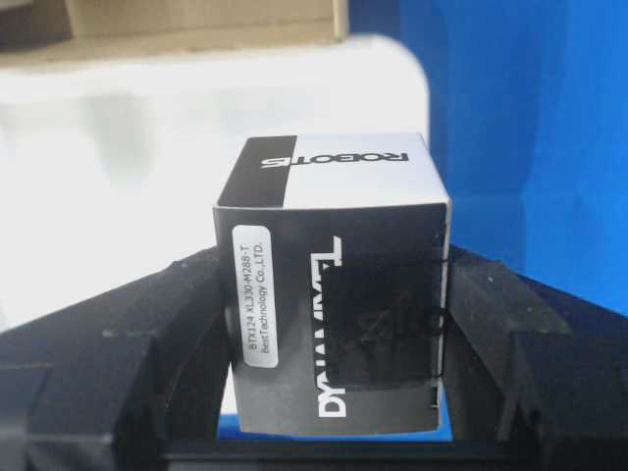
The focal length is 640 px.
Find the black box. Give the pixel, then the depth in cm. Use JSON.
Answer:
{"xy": [334, 324], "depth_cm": 13.7}

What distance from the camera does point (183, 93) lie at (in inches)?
13.90

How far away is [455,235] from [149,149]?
18.9 centimetres

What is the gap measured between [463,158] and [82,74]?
0.692ft

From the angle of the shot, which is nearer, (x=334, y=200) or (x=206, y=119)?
(x=334, y=200)

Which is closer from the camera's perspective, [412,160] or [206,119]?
[412,160]

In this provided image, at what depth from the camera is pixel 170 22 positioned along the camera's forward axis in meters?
0.338

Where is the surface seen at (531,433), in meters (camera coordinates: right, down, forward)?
(0.030, 0.026, 0.088)

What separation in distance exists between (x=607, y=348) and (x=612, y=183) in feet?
1.048

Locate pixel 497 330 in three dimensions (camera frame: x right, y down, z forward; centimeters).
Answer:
(2.9, 1.3, 9.8)

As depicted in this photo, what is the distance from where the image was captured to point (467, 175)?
371mm

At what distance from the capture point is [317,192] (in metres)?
0.133

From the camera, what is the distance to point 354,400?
0.145 meters

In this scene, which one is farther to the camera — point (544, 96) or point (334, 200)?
point (544, 96)

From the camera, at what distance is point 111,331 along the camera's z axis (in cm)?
9.3

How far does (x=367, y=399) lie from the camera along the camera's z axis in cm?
14.5

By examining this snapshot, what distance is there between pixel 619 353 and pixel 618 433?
1.2 cm

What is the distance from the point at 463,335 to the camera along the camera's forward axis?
4.83 inches
